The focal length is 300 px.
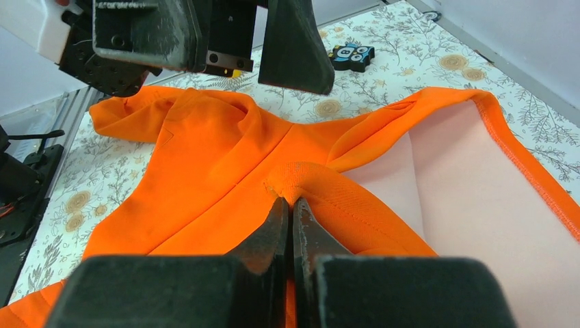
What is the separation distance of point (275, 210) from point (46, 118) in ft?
2.44

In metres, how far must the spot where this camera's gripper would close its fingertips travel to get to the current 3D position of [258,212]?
0.20

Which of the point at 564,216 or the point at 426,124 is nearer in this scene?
the point at 564,216

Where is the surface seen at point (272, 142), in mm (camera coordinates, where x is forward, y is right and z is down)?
(400, -27, -34)

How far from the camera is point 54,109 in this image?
651 millimetres

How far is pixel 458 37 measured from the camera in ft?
1.64

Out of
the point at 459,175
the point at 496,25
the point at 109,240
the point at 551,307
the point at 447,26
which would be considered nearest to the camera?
the point at 551,307

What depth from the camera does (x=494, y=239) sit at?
0.898 ft

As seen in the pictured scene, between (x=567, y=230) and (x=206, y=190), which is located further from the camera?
(x=206, y=190)

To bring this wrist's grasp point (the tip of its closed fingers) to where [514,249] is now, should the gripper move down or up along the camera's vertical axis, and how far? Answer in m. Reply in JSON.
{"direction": "down", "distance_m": 0.056}

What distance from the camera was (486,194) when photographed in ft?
0.99

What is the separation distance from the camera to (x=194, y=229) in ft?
1.15

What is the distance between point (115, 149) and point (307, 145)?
34.4 cm

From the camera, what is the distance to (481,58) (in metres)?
0.43

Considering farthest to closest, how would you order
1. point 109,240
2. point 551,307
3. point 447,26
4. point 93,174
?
point 447,26 → point 93,174 → point 109,240 → point 551,307

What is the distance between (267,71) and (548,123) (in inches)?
13.61

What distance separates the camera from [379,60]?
486 millimetres

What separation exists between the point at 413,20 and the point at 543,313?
49.3cm

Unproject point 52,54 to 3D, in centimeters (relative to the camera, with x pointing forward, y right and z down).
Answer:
(25.0, -20.5, -9.7)

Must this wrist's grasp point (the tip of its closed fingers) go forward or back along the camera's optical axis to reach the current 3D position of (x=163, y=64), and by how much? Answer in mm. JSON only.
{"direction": "back", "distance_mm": 28}

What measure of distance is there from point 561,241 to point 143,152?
0.54 metres

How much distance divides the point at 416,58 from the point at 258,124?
0.908ft

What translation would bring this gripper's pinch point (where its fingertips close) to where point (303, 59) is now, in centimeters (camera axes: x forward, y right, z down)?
(1.5, 0.7, -7.8)

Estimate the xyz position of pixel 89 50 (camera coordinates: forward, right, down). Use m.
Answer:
(0.250, -0.174, -0.100)

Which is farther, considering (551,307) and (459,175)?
(459,175)

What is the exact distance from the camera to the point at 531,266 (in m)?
0.25

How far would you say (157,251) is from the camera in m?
0.34
